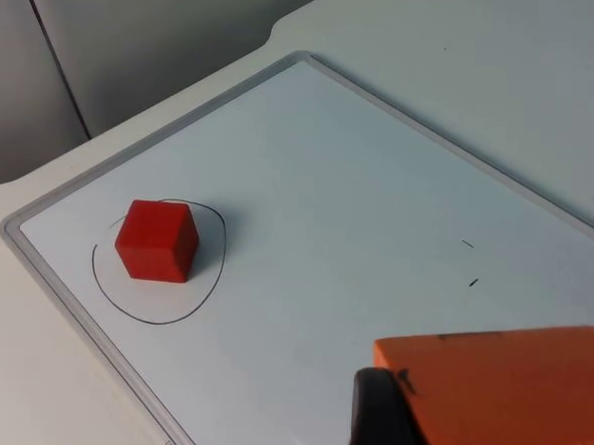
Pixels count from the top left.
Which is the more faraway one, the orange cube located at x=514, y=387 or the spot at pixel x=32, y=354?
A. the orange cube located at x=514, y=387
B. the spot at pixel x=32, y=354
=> B
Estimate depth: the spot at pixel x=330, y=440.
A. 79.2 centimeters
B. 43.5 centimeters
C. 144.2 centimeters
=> B
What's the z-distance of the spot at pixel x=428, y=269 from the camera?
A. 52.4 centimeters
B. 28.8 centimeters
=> A
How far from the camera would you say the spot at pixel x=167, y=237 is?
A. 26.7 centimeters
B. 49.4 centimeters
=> B
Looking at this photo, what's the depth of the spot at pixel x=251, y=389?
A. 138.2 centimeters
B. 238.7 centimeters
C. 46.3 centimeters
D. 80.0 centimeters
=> C
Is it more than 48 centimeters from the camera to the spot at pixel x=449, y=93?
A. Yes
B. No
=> A
